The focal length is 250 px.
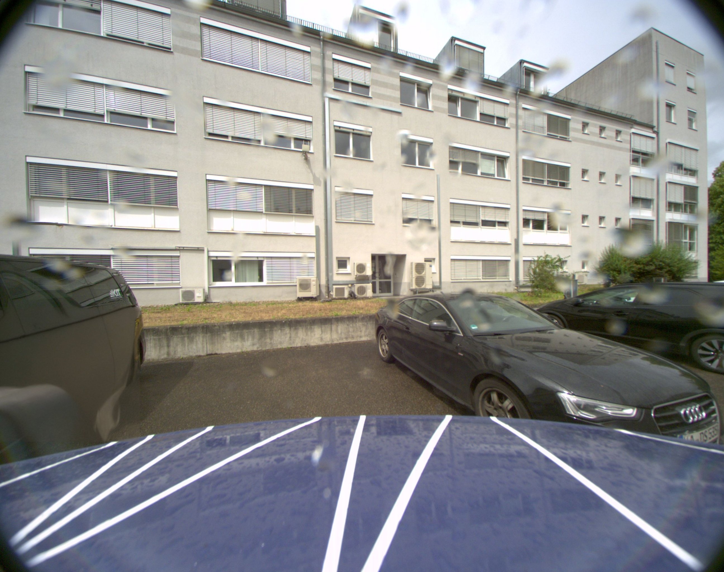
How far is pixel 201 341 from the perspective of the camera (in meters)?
5.36

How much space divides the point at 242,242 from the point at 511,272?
1457cm

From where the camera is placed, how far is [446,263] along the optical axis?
13.6 meters

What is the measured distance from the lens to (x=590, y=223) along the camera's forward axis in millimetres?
17131

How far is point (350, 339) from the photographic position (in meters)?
6.34

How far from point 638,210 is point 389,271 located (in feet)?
65.3

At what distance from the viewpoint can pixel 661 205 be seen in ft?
64.3

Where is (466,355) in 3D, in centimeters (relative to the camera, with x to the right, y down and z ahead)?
(112, 73, 278)

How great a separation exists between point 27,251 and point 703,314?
17.4 metres

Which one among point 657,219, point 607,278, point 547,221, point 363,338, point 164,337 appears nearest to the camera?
point 164,337

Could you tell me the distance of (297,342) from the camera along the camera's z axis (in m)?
5.98

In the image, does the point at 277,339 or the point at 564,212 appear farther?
the point at 564,212

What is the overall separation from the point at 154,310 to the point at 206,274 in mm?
2187

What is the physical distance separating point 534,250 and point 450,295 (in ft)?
22.0

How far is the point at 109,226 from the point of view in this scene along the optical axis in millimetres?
9245

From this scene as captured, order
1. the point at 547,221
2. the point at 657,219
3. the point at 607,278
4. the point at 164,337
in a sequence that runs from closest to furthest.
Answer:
the point at 164,337
the point at 607,278
the point at 547,221
the point at 657,219

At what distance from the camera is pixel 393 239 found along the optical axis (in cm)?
1261

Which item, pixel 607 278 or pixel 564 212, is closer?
pixel 607 278

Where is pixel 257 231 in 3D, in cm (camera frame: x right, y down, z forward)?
(-452, -241, 1081)

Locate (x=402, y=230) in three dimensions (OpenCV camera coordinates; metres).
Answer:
(1.98, -2.90, 12.77)

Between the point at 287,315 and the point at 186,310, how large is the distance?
434 cm

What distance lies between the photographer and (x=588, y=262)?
1727 centimetres

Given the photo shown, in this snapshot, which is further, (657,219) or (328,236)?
(657,219)
